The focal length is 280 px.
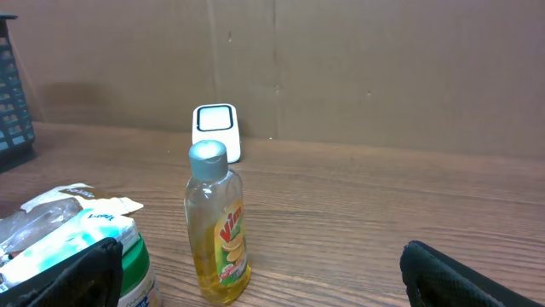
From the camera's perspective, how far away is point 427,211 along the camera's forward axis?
0.397m

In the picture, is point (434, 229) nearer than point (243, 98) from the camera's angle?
Yes

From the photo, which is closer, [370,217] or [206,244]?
[206,244]

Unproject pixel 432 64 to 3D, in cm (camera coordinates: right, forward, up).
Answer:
(30.1, 50.8, 16.3)

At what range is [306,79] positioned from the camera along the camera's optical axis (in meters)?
0.581

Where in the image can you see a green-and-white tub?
[128,273]

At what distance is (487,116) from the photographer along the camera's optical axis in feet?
1.702

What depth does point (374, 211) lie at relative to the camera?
0.401m

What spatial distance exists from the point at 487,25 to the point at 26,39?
1060 millimetres

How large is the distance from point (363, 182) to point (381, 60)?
242mm

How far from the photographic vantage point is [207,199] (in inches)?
9.23

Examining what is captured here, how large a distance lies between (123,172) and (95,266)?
0.507 metres

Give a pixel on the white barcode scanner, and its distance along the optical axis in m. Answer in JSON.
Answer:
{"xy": [215, 128], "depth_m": 0.545}

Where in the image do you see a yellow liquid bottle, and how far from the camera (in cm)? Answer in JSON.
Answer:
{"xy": [218, 226], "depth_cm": 24.0}

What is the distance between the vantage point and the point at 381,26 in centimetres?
50.4

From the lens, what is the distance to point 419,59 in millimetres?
510

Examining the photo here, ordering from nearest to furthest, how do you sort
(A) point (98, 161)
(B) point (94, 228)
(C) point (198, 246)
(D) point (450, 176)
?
(B) point (94, 228)
(C) point (198, 246)
(D) point (450, 176)
(A) point (98, 161)

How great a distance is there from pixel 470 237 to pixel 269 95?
44.0 cm

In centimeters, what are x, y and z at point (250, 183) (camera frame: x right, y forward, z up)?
(-3.3, 48.2, -5.5)

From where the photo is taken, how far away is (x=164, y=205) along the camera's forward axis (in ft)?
1.408
